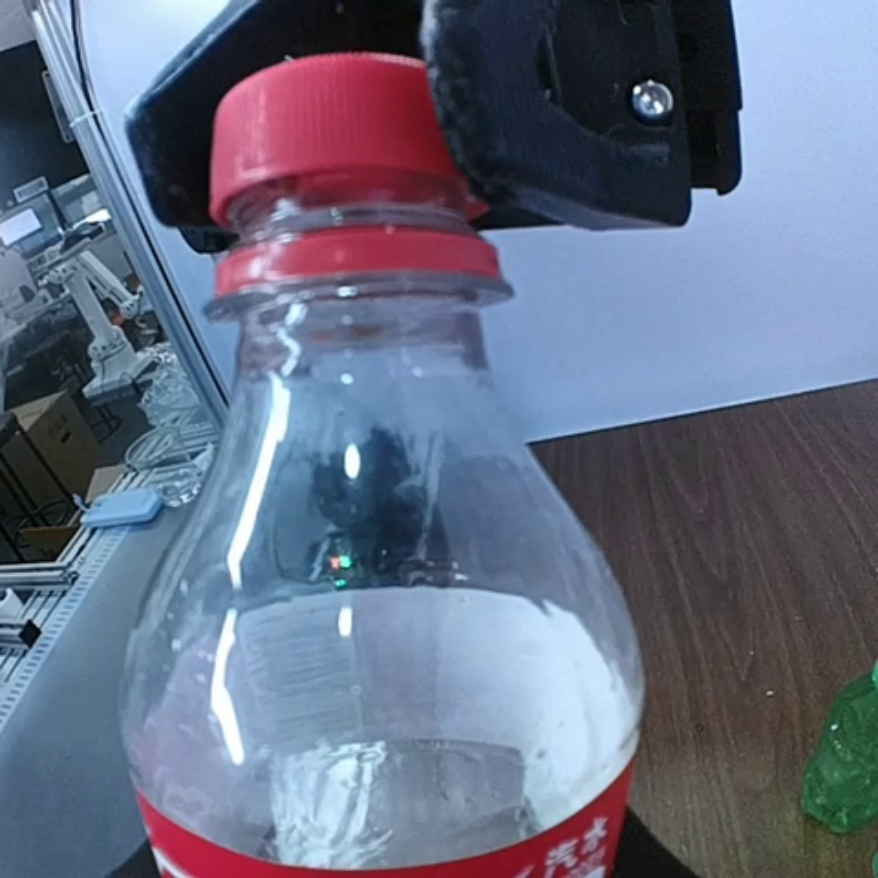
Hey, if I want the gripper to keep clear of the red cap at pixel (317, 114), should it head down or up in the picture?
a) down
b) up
a
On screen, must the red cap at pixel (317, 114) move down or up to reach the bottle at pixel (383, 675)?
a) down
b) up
a
